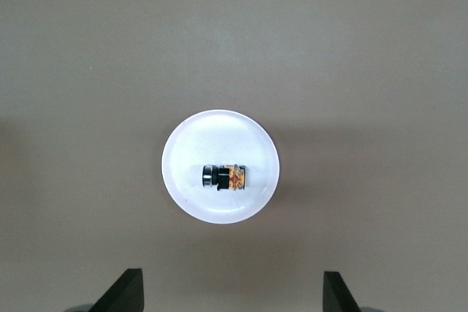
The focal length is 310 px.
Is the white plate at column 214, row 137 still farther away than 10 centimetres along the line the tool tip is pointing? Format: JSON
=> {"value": true}
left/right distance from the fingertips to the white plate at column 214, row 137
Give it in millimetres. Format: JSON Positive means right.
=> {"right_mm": -51}
